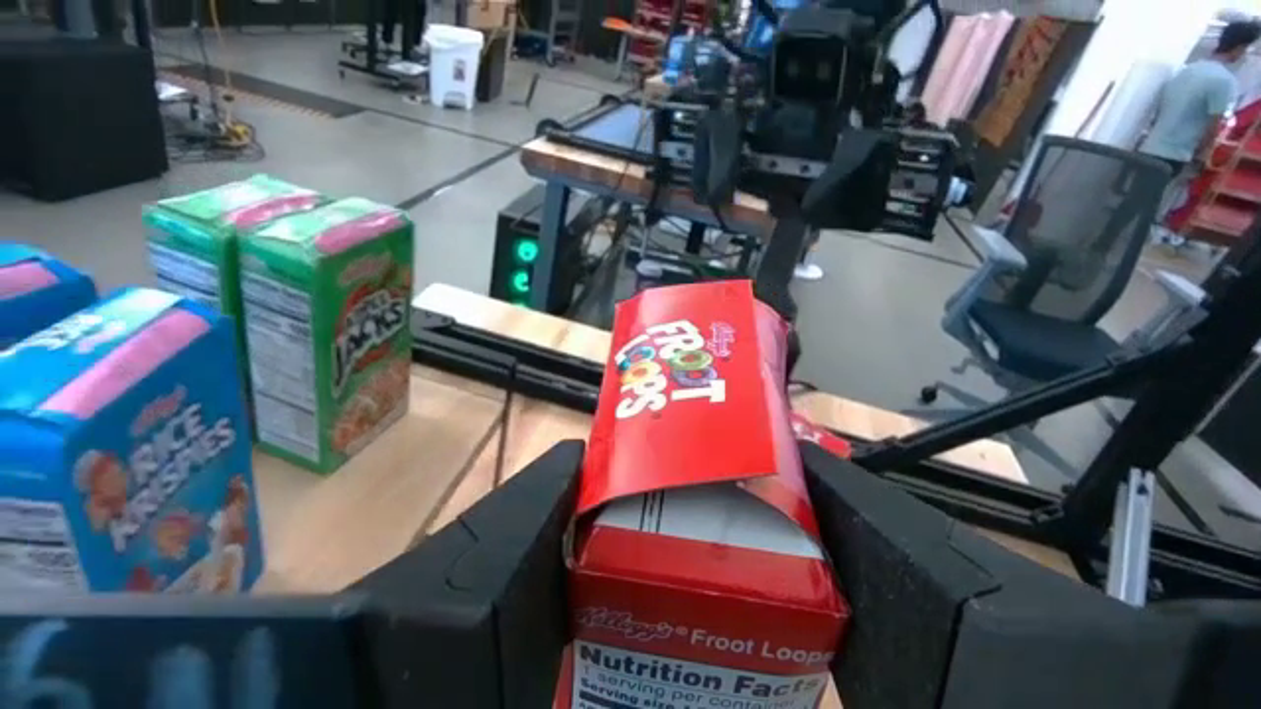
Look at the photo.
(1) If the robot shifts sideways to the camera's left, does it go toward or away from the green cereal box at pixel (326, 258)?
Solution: toward
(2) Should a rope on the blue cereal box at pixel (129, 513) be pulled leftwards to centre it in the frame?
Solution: no
